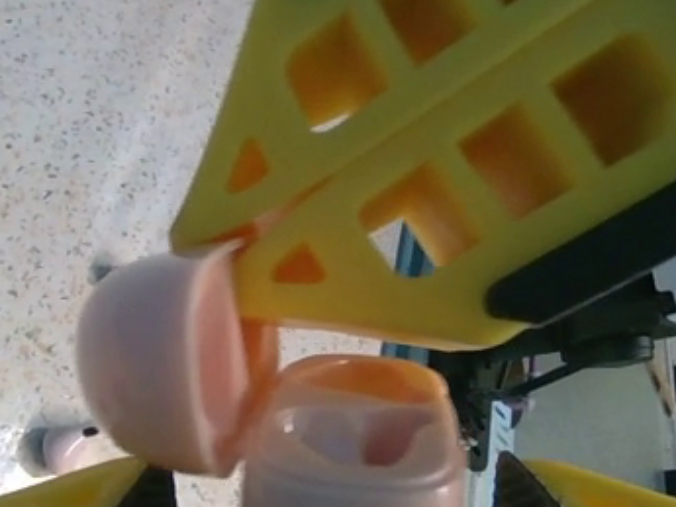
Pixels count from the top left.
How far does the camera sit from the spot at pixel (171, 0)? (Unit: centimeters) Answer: 37.0 centimeters or so.
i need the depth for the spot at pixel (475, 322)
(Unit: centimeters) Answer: The depth is 7.9 centimeters.
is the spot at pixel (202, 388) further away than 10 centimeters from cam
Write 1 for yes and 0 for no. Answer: 0
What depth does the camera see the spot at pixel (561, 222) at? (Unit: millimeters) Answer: I'd estimate 76 millimeters.
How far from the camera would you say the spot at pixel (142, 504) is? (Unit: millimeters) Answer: Its depth is about 81 millimeters.
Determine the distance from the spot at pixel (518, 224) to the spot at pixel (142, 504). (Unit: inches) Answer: It's about 1.9 inches.
